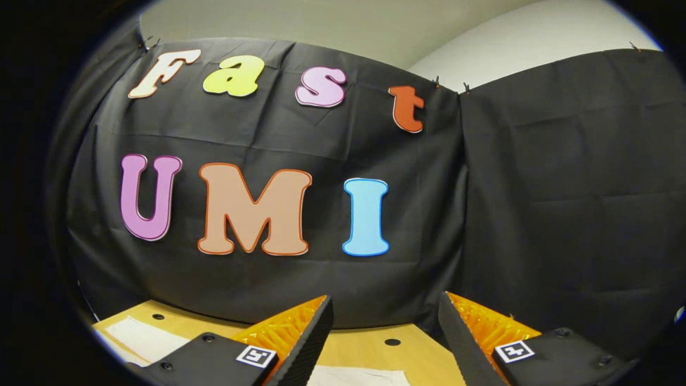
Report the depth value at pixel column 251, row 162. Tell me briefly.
0.666 m, roughly.

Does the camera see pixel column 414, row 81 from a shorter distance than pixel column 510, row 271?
no

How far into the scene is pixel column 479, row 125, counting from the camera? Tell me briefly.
About 0.919 m.

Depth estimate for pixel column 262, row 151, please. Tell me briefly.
0.681 m.

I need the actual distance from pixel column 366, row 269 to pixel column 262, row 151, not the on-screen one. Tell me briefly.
It's about 0.560 m.

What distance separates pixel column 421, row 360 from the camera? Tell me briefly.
Roughly 0.443 m.

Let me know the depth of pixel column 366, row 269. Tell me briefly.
About 0.721 m.

